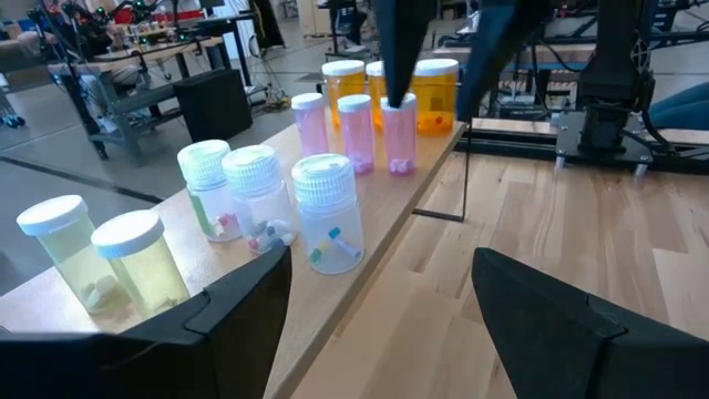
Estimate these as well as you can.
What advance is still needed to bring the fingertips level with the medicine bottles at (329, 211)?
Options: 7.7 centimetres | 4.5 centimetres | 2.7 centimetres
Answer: 7.7 centimetres
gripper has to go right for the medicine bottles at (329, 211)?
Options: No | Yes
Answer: No
